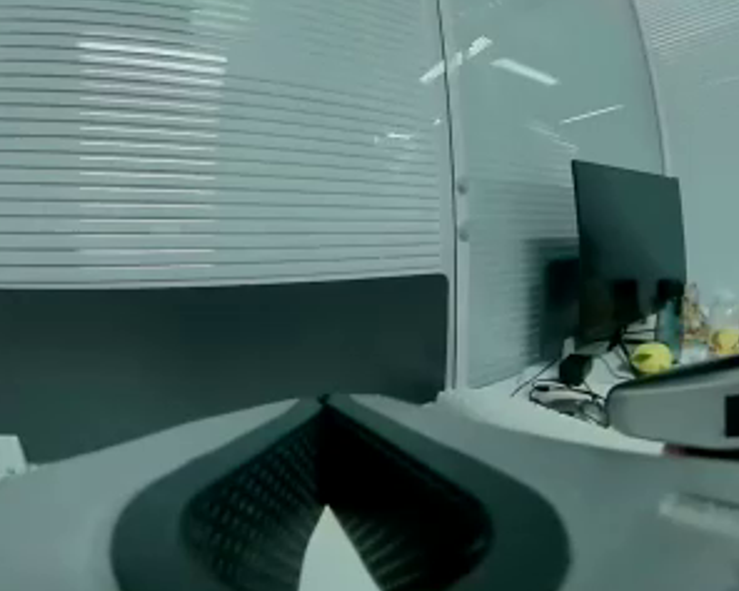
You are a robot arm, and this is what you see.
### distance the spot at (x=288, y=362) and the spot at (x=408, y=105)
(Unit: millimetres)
Roughly 491 mm.

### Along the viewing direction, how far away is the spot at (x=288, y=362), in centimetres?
The camera is 53.7 cm from the spot at (x=288, y=362).

